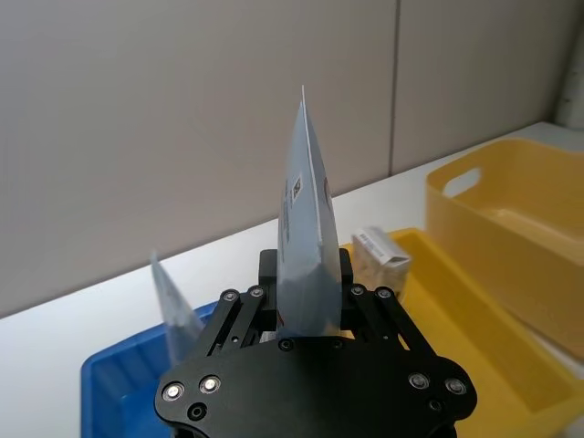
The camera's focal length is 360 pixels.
The tube at x=306, y=229 lies at roughly 5 inches from the camera.
The camera depth at the point at x=56, y=55 is 14 inches.
The direct distance between the tube at x=306, y=229 and the point at x=38, y=58 works out to 15 inches.
The point at x=285, y=134 lies at roughly 21 inches from the camera.
Measured in 3D, the distance from the point at x=285, y=134 to the point at x=56, y=55 is 12 inches.
In this image, the depth of the point at x=513, y=324 is roughly 13 inches.
Looking at the point at x=102, y=227 and the point at x=86, y=137, the camera sits closer to the point at x=86, y=137.
